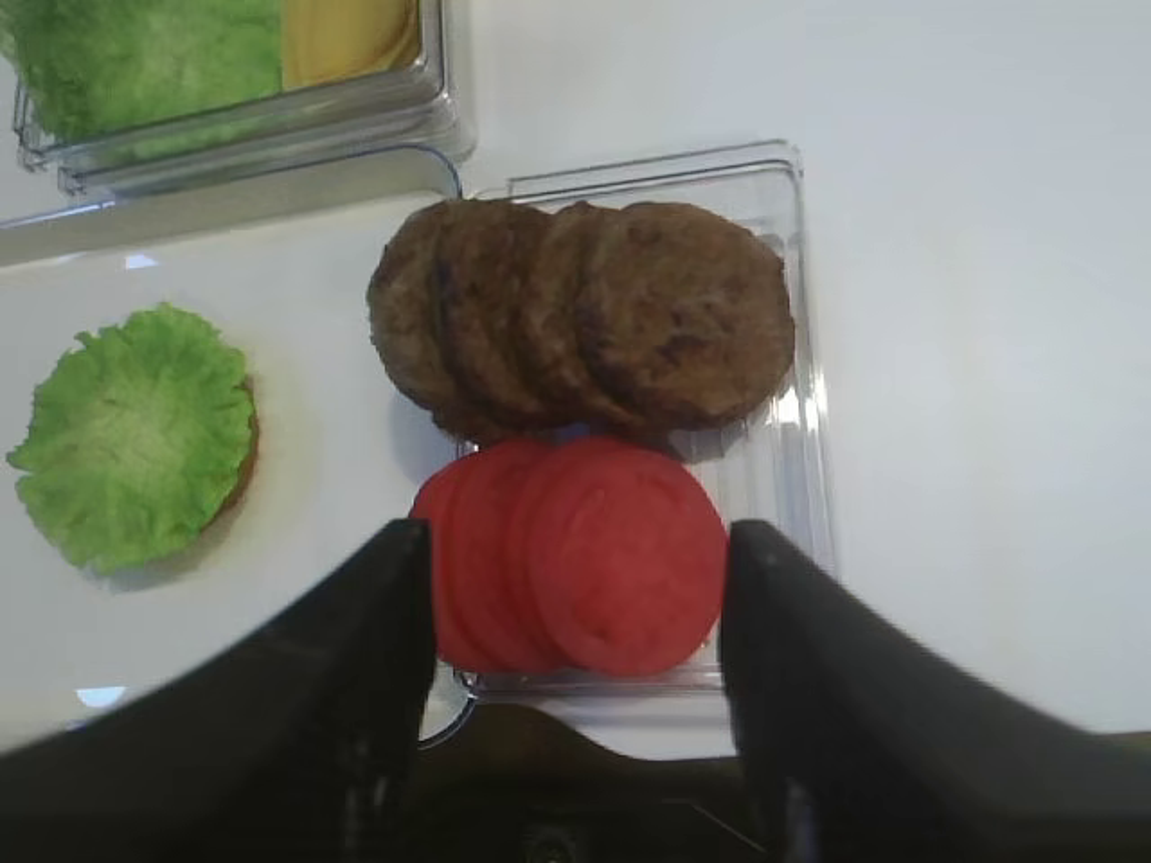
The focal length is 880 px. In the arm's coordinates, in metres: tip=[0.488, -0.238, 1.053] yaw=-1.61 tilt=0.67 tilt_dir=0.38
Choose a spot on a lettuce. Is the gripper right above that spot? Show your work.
Lettuce: pixel (133, 450)
Where the gripper would land: (755, 598)
Gap right in the picture ≈ -0.262 m
Gap up in the picture ≈ 0.063 m
Picture right, in the arm's axes = (cos(yaw), sin(yaw)) = (cos(-1.61), sin(-1.61)) = (-0.039, -0.999)
Picture up, in the arm's axes = (-sin(yaw), cos(yaw)) = (0.999, -0.039)
Move = gap right × picture right + gap up × picture up = -0.262 × (-0.039, -0.999) + 0.063 × (0.999, -0.039) = (0.073, 0.259) m
Target = tip + move = (0.488, -0.238) + (0.073, 0.259) = (0.561, 0.021) m
Length of the move = √(0.073² + 0.259²) = 0.269 m
Lined up (within 0.02 m)? 0.269 ≥ 0.02, so no
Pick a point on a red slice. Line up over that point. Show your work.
Red slice: pixel (630, 538)
Where the gripper would land: (755, 598)
Gap right in the picture ≈ -0.040 m
Gap up in the picture ≈ 0.020 m
Picture right, in the arm's axes = (cos(yaw), sin(yaw)) = (cos(-1.61), sin(-1.61)) = (-0.039, -0.999)
Picture up, in the arm's axes = (-sin(yaw), cos(yaw)) = (0.999, -0.039)
Move = gap right × picture right + gap up × picture up = -0.040 × (-0.039, -0.999) + 0.020 × (0.999, -0.039) = (0.022, 0.039) m
Target = tip + move = (0.488, -0.238) + (0.022, 0.039) = (0.510, -0.199) m
Length of the move = √(0.022² + 0.039²) = 0.045 m
Lined up before moving (within 0.02 m)? 0.045 ≥ 0.02, so no
